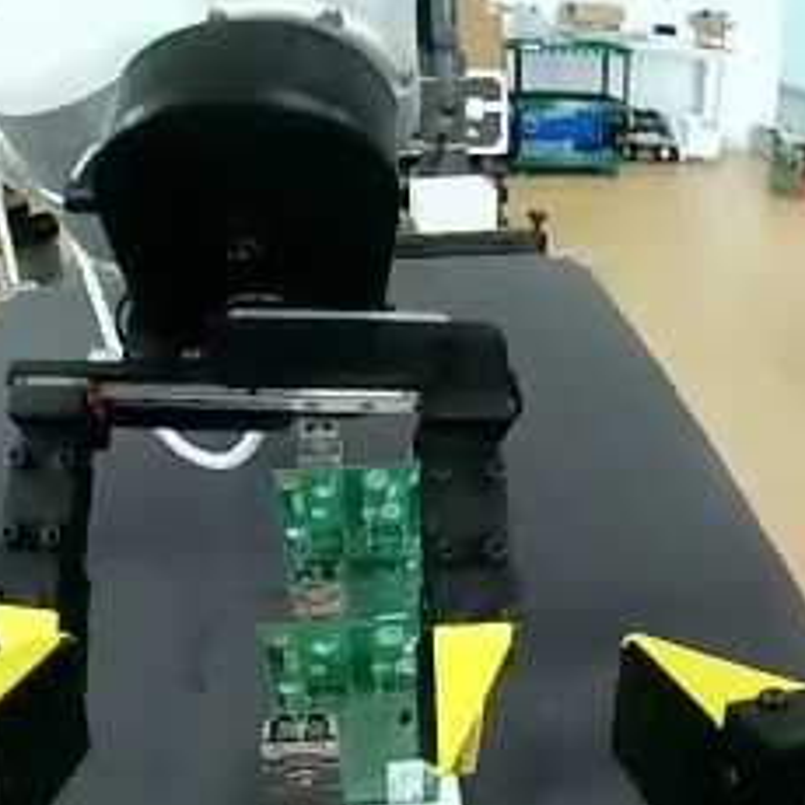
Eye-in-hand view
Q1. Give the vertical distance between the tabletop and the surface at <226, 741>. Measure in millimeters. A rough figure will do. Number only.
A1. 0

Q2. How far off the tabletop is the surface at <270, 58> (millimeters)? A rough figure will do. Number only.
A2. 299

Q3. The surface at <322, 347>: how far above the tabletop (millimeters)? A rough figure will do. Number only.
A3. 225

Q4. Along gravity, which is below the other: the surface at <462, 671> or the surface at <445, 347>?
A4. surface at <462, 671>

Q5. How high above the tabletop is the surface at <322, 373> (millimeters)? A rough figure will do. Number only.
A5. 219

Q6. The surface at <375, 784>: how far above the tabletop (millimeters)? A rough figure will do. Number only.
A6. 50

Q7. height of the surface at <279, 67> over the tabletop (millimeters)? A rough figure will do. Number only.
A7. 297

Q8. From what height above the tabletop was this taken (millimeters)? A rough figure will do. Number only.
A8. 312

